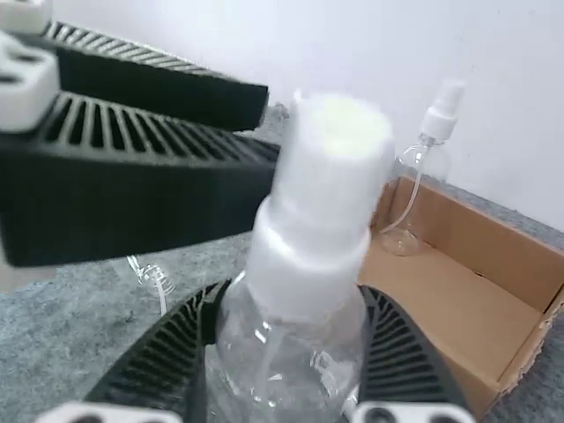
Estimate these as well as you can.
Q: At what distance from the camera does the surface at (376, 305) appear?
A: About 11.1 cm.
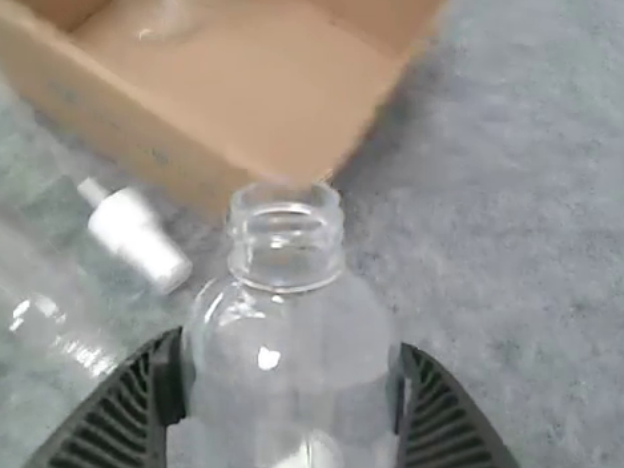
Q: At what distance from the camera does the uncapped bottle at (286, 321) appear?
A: About 12.0 cm.
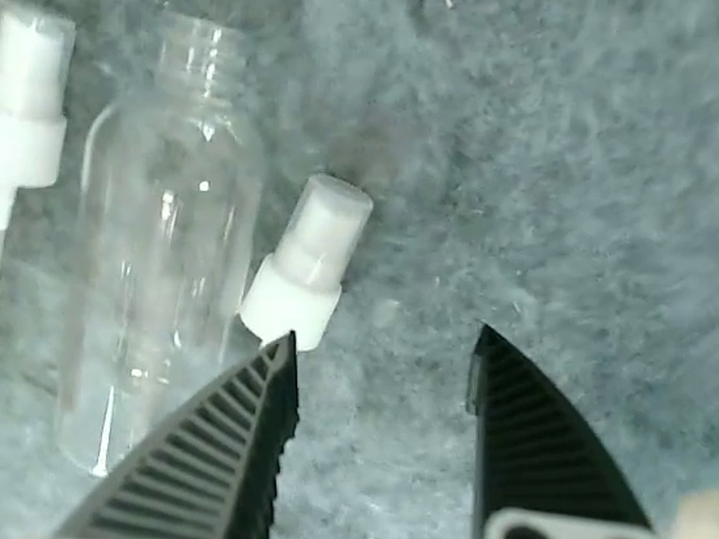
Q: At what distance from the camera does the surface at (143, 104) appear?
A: About 15.0 cm.
